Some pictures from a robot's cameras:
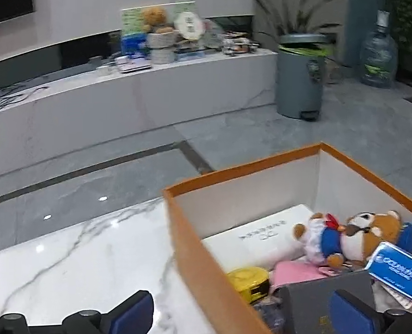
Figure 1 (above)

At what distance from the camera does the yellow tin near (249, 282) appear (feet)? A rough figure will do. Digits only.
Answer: 1
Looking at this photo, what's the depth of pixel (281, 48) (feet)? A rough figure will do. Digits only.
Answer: 5
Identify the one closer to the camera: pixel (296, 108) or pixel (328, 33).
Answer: pixel (296, 108)
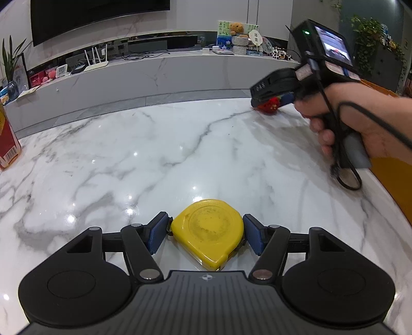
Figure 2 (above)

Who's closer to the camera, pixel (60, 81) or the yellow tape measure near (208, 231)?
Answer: yellow tape measure near (208, 231)
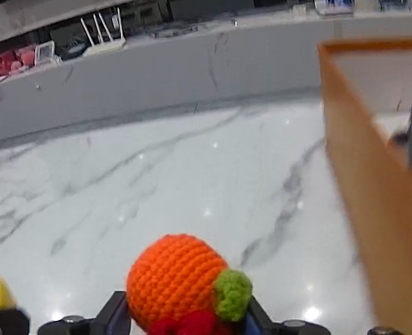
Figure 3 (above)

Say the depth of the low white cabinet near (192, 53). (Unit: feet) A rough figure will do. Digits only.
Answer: 6
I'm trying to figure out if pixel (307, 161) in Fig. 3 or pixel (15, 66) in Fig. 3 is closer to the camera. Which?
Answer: pixel (307, 161) in Fig. 3
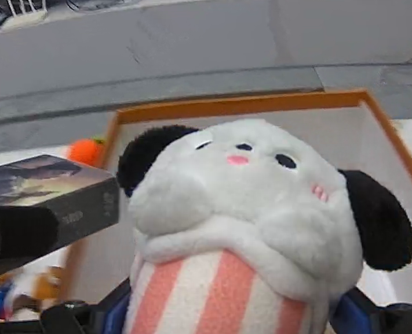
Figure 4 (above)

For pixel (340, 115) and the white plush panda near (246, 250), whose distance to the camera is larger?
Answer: pixel (340, 115)
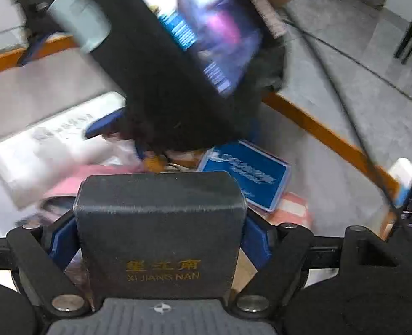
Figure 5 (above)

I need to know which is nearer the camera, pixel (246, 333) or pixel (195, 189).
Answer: pixel (246, 333)
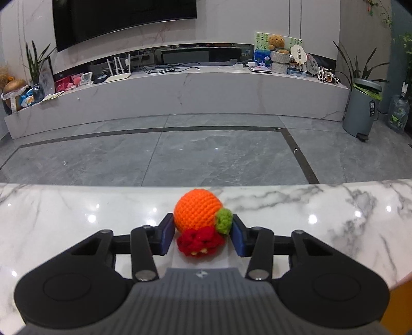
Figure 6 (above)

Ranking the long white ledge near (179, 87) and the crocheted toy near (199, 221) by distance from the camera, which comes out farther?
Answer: long white ledge
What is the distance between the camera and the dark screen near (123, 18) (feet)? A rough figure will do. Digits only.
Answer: 3
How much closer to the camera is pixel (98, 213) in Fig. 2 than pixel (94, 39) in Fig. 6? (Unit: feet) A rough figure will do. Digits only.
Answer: 3
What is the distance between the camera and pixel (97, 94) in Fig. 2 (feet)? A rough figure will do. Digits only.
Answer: 4
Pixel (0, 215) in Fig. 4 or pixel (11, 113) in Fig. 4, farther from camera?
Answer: pixel (11, 113) in Fig. 4
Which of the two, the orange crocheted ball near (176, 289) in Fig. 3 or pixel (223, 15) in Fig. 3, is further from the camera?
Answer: pixel (223, 15) in Fig. 3
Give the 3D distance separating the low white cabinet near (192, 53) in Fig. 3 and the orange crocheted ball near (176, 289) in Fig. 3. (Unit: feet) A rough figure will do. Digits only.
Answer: 5
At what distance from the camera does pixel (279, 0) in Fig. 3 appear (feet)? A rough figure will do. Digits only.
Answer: 6
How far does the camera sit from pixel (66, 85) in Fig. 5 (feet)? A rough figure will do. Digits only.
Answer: 1
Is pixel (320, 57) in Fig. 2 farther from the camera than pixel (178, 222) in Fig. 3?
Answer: no
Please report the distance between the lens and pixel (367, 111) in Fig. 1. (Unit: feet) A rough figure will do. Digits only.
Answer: 6
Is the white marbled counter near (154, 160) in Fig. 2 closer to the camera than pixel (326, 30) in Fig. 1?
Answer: yes
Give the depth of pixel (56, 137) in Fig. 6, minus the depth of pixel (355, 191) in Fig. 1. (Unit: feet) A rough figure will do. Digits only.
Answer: 3
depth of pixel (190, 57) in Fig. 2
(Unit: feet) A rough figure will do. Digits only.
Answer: 4
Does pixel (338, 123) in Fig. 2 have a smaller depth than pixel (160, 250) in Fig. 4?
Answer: no
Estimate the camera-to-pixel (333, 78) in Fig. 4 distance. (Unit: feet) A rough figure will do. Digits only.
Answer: 5
